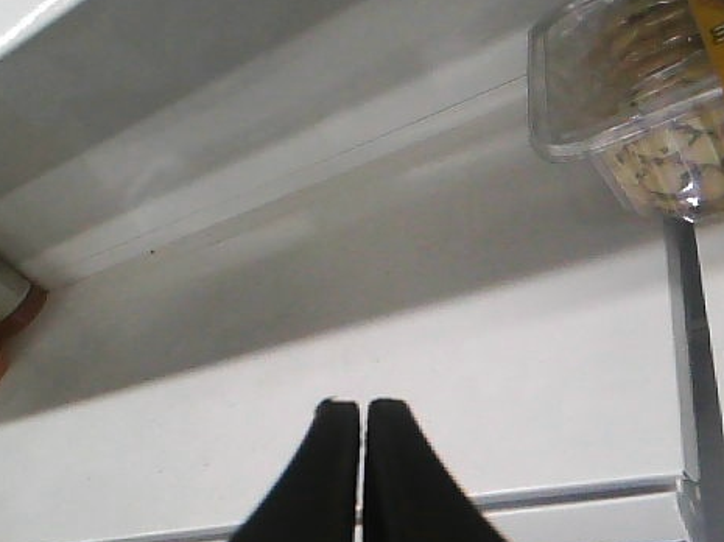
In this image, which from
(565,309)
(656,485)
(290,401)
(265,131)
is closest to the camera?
(656,485)

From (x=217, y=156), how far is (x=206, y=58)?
10.2 centimetres

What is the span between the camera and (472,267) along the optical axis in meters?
0.50

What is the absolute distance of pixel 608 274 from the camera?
419 millimetres

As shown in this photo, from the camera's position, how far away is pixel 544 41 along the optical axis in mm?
446

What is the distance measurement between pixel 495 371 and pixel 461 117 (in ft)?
0.88

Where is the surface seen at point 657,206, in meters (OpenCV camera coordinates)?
(0.152, -0.033, 0.394)

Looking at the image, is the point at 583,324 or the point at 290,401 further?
the point at 290,401

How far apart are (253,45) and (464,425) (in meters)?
0.36

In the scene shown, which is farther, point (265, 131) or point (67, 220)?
point (67, 220)

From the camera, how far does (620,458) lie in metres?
0.33

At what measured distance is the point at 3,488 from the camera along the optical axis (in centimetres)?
66.1

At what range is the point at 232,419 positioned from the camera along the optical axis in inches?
20.94

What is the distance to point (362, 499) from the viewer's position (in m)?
0.11

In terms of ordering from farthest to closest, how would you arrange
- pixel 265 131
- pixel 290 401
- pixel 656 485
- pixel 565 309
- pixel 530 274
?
pixel 265 131 → pixel 290 401 → pixel 530 274 → pixel 565 309 → pixel 656 485

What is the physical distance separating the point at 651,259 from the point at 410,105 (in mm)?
271

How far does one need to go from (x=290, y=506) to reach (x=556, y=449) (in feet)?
0.97

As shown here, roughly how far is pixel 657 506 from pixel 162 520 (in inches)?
12.31

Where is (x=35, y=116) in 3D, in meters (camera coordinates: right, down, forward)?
(-0.301, -0.143, 0.709)

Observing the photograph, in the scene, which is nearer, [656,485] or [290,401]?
[656,485]

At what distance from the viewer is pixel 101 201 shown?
773 millimetres

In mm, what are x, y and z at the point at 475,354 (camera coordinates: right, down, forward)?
(65, 47, 435)

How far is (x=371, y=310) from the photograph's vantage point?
0.53 meters
